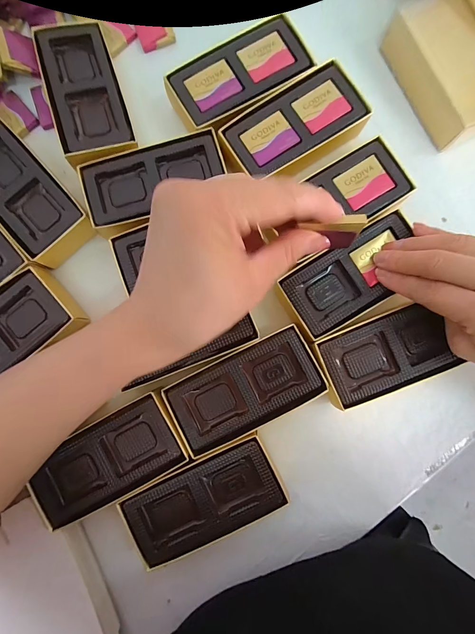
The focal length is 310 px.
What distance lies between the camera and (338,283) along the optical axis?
0.247 m

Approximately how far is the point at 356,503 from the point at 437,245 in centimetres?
21.1

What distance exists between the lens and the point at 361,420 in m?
0.260

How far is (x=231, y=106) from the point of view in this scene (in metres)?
0.251

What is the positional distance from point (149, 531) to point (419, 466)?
0.221 meters

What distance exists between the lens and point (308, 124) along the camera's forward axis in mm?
249

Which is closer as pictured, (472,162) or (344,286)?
(344,286)

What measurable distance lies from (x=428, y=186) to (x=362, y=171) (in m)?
0.079

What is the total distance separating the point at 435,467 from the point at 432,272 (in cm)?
16.8

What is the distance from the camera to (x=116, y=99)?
252 millimetres

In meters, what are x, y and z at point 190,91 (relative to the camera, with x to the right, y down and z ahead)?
(-0.039, -0.184, 0.251)

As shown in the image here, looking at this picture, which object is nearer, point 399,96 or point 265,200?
point 265,200

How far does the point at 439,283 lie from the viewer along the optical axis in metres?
0.204

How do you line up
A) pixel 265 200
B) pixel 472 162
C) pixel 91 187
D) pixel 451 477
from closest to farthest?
pixel 265 200
pixel 91 187
pixel 472 162
pixel 451 477

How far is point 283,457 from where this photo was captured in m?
0.258

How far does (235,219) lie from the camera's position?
0.132m

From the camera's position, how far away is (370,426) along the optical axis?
260mm

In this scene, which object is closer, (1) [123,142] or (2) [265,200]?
(2) [265,200]

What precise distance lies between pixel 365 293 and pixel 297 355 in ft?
0.240

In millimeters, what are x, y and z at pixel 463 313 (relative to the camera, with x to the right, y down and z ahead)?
(140, -2, 190)

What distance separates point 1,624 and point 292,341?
30.0 cm

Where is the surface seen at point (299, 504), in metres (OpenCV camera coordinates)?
(0.052, 0.156, 0.257)

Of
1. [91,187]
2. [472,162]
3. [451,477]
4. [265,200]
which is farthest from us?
[451,477]
